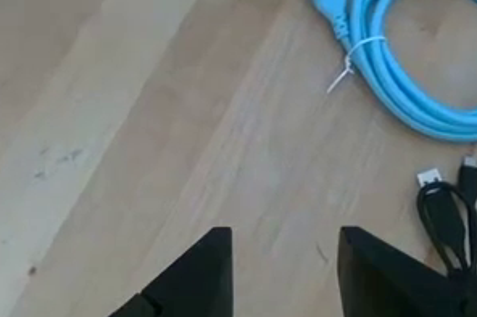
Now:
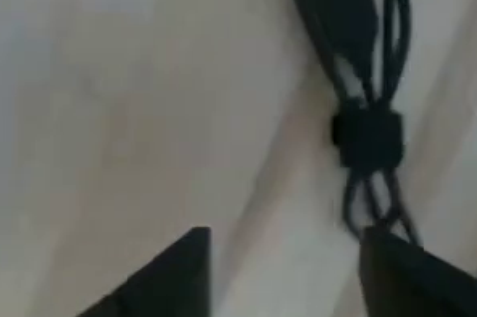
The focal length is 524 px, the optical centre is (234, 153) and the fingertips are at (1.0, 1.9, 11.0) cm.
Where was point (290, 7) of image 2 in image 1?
[418, 222]
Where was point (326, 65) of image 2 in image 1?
[439, 251]
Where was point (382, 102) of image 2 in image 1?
[471, 268]
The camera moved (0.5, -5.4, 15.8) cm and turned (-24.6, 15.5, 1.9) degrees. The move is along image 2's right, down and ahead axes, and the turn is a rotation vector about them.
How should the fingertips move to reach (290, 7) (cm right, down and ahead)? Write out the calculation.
Same point in image 1: (418, 222)
Lens distortion: small
Corrected for the turn = (418, 222) rotated by (24.6, -15.5, -1.9) degrees = (270, -11)
Shift in x = 270 - 290 = -20 px
Pixels from centre = 270 - 234 = 36 px
Depth = (focal length * move right - pixels from centre * move ahead) / shift = (524 * 0.5 - 36 * 15.8) / (-20) = (262 - 568.8) / (-20) = -306.8 / (-20) = 15.3 cm
Right of the camera = (x - centre x) * depth / focal length = (290 - 234) * 15.3 / 524 = 1.6 cm
Down from the camera = (y - centre y) * depth / focal length = (7 - 153) * 15.3 / 524 = -4.3 cm
From the fingertips = (right, down, depth) - fingertips = (1.6, -4.3, 15.3) - (1.0, 1.9, 11.0) = (0.6, -6.2, 4.3) cm
Between the fingers? no
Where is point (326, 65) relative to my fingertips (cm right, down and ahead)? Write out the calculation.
Same point in image 1: (439, 251)
Lens distortion: small
Corrected for the turn = (439, 251) rotated by (24.6, -15.5, -1.9) degrees = (287, 18)
Shift in y = 18 - 65 = -47 px
Pixels from centre = 18 - 153 = -135 px
Depth = (focal length * move down - pixels from centre * move ahead) / shift = (524 * (-5.4) - (-135) * 15.8) / (-47) = (-2829.6 - (-2133)) / (-47) = -696.6 / (-47) = 14.8 cm
Right of the camera = (x - centre x) * depth / focal length = (326 - 234) * 14.8 / 524 = 2.6 cm
Down from the camera = (y - centre y) * depth / focal length = (65 - 153) * 14.8 / 524 = -2.5 cm
From the fingertips = (right, down, depth) - fingertips = (2.6, -2.5, 14.8) - (1.0, 1.9, 11.0) = (1.6, -4.4, 3.8) cm
Between the fingers? no
